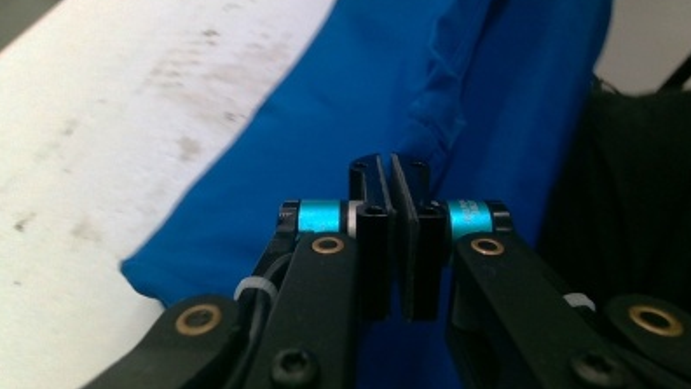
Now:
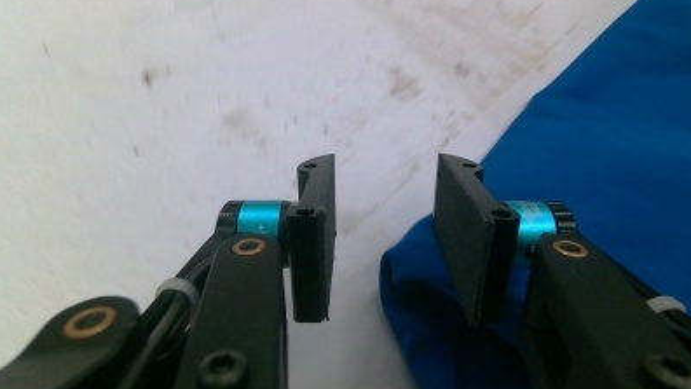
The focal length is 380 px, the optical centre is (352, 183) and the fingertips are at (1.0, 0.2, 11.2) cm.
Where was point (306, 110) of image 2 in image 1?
[124, 200]
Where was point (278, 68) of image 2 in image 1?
[104, 177]
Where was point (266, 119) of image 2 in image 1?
[99, 220]
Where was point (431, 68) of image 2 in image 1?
[209, 126]
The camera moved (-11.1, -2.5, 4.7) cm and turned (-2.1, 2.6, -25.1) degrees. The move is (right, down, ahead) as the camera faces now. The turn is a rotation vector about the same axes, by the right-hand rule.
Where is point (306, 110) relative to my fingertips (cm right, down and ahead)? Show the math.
Match in image 1: (124, 200)
Lens distortion: small
Corrected for the turn = (124, 200) rotated by (2.1, -2.6, 25.1) degrees = (117, 82)
Shift in x = 117 − 306 = -189 px
Pixels from centre = 117 − 352 = -235 px
Depth = (focal length × move right − pixels from centre × move ahead) ÷ shift = (380 × (-11.1) − (-235) × 4.7) ÷ (-189) = (-4218 − (-1104.5)) ÷ (-189) = -3113.5 ÷ (-189) = 16.5 cm
Right of the camera = (x − centre x) × depth ÷ focal length = (306 − 352) × 16.5 ÷ 380 = -2.0 cm
Down from the camera = (y − centre y) × depth ÷ focal length = (110 − 183) × 16.5 ÷ 380 = -3.2 cm
From the fingertips = (right, down, depth) − fingertips = (-2.0, -3.2, 16.5) − (1.0, 0.2, 11.2) = (-3.0, -3.4, 5.3) cm
Would closing now pinch that exact spot? no
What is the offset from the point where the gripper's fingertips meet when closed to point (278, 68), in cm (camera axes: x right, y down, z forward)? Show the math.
Match in image 1: (104, 177)
Lens distortion: small
Corrected for the turn = (104, 177) rotated by (2.1, -2.6, 25.1) degrees = (108, 51)
Shift in x = 108 − 278 = -170 px
Pixels from centre = 108 − 352 = -244 px
Depth = (focal length × move right − pixels from centre × move ahead) ÷ shift = (380 × (-11.1) − (-244) × 4.7) ÷ (-170) = (-4218 − (-1146.8)) ÷ (-170) = -3071.2 ÷ (-170) = 18.1 cm
Right of the camera = (x − centre x) × depth ÷ focal length = (278 − 352) × 18.1 ÷ 380 = -3.5 cm
Down from the camera = (y − centre y) × depth ÷ focal length = (68 − 183) × 18.1 ÷ 380 = -5.5 cm
From the fingertips = (right, down, depth) − fingertips = (-3.5, -5.5, 18.1) − (1.0, 0.2, 11.2) = (-4.5, -5.7, 6.9) cm
Would closing now pinch that exact spot? no
